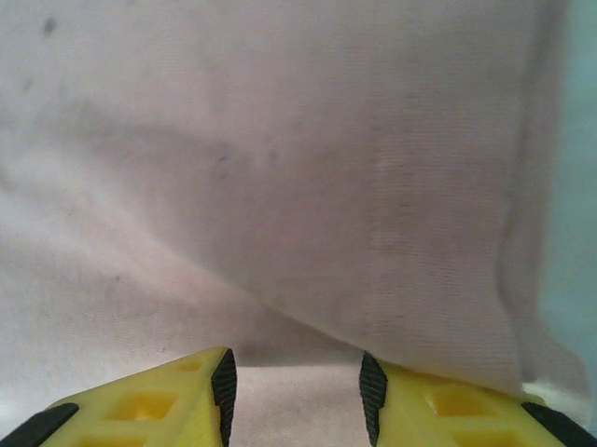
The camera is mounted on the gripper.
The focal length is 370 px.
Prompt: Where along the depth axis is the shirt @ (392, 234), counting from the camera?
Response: 8.2 cm

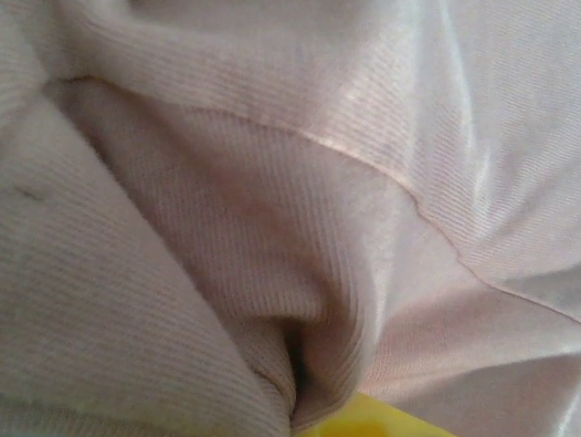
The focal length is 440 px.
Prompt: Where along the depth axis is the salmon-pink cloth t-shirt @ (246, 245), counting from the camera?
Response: 6.6 cm

